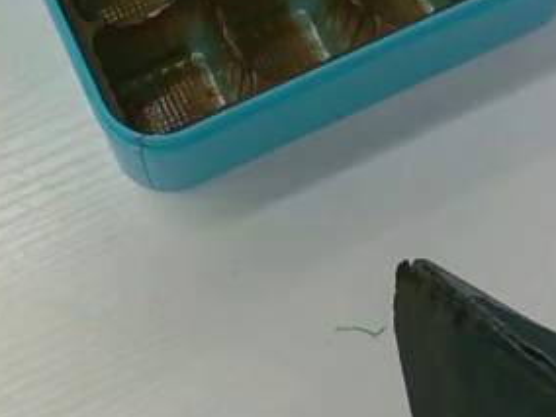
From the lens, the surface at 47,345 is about 28.9 cm away.
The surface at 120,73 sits 29.5 cm from the camera.
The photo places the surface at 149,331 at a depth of 29.3 cm.
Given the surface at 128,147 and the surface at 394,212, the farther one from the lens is the surface at 394,212.
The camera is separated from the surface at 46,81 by 30.9 cm.
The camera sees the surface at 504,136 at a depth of 31.8 cm.
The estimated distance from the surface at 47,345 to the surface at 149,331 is 3.6 cm.
